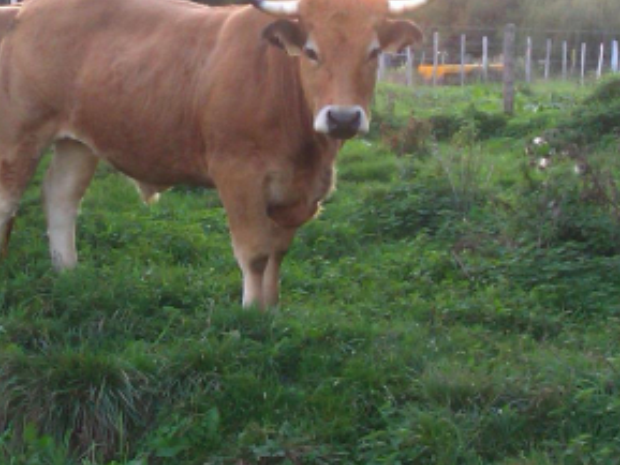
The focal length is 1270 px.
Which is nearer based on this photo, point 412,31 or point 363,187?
point 412,31

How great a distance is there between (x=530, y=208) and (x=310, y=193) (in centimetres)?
243

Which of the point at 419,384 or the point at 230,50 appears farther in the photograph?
the point at 230,50

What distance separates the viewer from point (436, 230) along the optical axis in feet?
30.7

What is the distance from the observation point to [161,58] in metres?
7.37

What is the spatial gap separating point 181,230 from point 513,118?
7.55m

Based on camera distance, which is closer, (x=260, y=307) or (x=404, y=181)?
(x=260, y=307)

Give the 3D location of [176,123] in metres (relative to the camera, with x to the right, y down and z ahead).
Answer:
(-0.76, -0.63, 7.22)

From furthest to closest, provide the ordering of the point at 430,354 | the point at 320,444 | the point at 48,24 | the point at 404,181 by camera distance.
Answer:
the point at 404,181
the point at 48,24
the point at 430,354
the point at 320,444

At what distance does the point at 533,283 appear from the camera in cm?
796

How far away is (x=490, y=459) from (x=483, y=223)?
3.98 m

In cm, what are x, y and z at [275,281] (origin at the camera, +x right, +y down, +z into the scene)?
(-20, 28, 724)

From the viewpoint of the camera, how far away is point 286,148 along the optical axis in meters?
6.97

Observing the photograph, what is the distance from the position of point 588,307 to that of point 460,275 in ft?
2.88

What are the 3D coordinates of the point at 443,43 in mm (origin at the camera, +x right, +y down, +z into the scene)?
(4534, -6513, 44769)

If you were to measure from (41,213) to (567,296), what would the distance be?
4.09 meters

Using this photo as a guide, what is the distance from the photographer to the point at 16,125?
25.7 feet

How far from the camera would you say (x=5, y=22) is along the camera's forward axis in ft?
34.1

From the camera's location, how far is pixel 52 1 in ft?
26.5

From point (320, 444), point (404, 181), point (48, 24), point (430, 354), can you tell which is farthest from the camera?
point (404, 181)

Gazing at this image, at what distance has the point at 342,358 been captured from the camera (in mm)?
6308

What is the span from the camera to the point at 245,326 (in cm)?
649

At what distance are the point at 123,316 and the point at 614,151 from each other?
693 cm
